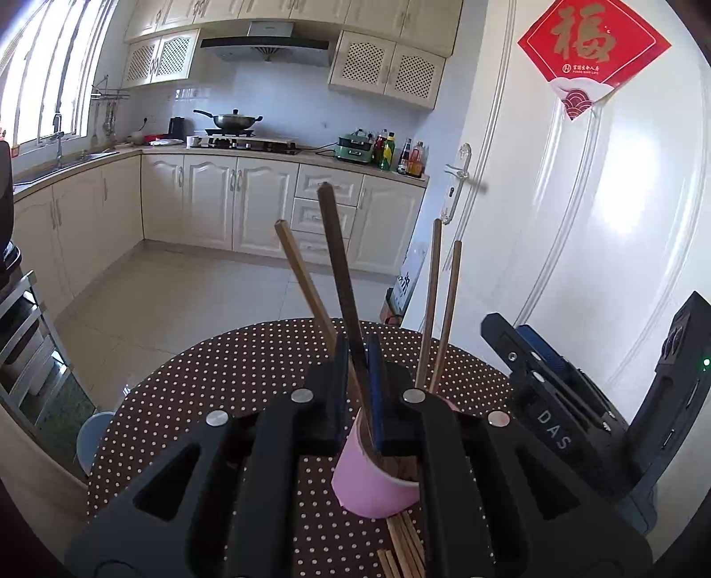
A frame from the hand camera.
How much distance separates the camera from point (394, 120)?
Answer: 1.69 metres
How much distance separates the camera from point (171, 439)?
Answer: 0.17 metres
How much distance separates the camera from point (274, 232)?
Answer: 1.58 metres
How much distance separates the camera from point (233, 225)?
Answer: 1.53 metres
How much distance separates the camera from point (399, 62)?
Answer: 1.31 metres
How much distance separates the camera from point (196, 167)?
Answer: 1.32 metres
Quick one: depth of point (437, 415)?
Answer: 0.07 metres
